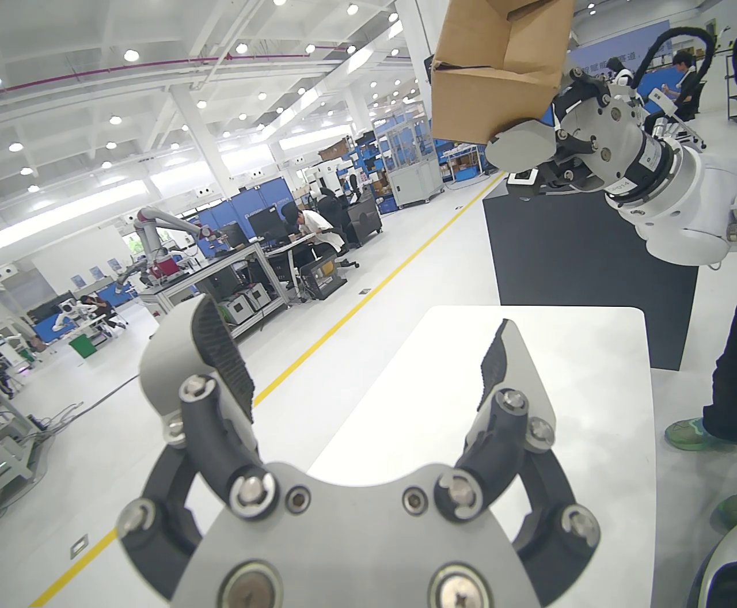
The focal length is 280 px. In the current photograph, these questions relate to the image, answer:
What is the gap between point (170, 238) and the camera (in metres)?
4.05

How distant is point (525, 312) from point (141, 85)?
6.66 metres

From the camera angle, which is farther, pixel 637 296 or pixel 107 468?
pixel 107 468

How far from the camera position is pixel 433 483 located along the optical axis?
6.0 cm

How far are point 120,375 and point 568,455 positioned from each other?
4965 mm

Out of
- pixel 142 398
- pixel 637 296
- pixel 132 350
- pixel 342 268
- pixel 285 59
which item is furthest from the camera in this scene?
pixel 285 59

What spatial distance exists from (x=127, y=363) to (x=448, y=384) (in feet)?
16.56

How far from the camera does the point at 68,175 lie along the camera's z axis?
5.63 metres

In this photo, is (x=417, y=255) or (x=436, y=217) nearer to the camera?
(x=417, y=255)

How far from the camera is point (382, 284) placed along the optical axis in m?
3.06

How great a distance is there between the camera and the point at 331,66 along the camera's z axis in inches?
245.20

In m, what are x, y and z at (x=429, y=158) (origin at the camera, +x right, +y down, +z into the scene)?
(1.332, -2.867, 5.197)

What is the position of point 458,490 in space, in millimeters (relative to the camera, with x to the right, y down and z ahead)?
(21, 39, 58)

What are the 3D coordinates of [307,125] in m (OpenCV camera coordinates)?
(-1.286, -4.513, 6.662)

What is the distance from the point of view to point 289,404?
1.90 m

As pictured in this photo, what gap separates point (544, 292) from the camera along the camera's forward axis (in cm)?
126.1

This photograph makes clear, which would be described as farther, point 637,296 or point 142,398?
point 142,398

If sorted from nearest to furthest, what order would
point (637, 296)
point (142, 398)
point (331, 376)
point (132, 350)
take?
1. point (637, 296)
2. point (331, 376)
3. point (142, 398)
4. point (132, 350)

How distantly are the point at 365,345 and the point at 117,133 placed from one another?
24.327 feet

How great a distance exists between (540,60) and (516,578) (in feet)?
0.84

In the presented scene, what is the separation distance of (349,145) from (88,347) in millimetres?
6969

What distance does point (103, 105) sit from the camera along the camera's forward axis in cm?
450.4

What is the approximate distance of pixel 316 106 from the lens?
653.4 cm
